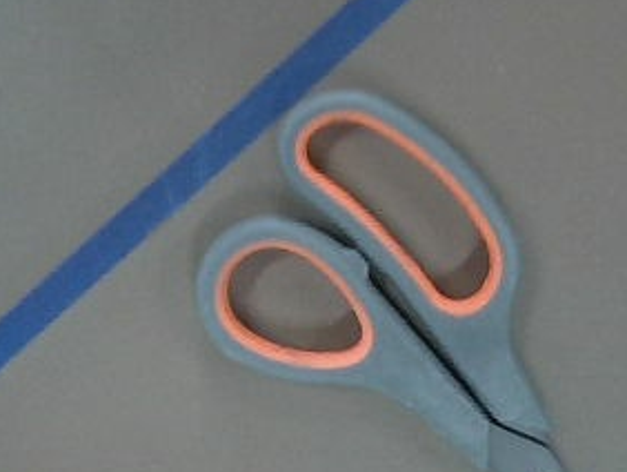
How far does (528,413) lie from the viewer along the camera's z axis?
27.3 centimetres

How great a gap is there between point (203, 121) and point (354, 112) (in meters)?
0.041

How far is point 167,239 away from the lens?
28.4 centimetres

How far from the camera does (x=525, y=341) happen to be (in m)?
0.281

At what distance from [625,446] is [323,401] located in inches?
3.34

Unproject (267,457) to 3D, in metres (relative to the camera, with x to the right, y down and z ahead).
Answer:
(-0.013, 0.063, 0.289)

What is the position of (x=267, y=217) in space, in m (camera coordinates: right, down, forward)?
(-0.012, -0.005, 0.274)

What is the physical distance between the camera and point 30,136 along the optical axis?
28.2cm

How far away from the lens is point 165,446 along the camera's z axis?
290 millimetres

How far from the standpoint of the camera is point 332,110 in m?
0.274

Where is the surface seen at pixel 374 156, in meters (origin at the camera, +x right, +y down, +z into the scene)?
(0.016, -0.021, 0.278)

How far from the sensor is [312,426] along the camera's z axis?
28.8 centimetres

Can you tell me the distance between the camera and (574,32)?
0.893ft

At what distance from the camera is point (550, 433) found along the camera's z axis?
0.281 meters

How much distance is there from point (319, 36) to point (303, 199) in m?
0.042

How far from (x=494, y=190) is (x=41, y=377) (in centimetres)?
13.6

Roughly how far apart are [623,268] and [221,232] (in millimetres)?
109

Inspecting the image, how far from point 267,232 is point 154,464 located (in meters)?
0.076
